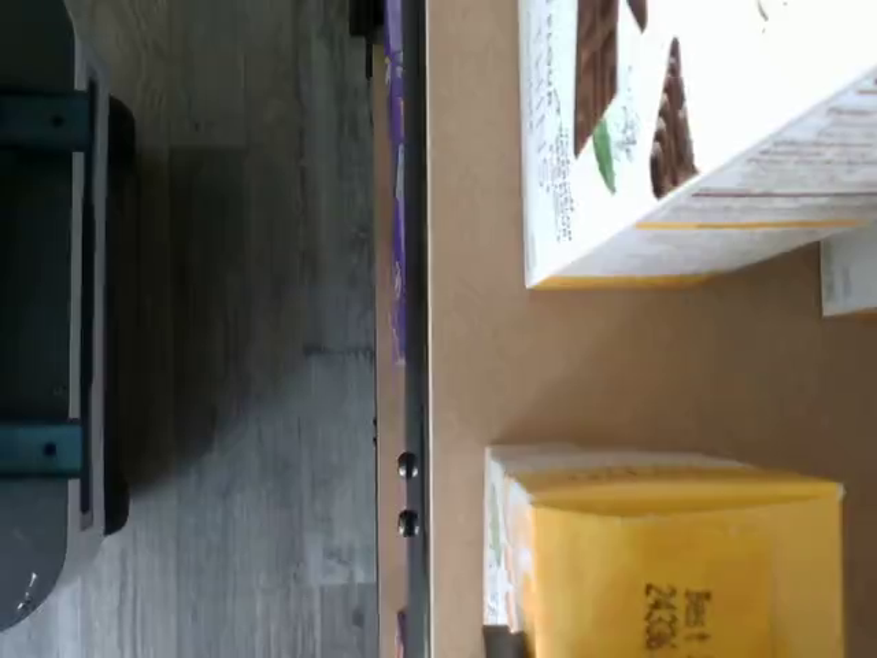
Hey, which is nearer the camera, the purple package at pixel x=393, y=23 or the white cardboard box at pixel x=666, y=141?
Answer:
the white cardboard box
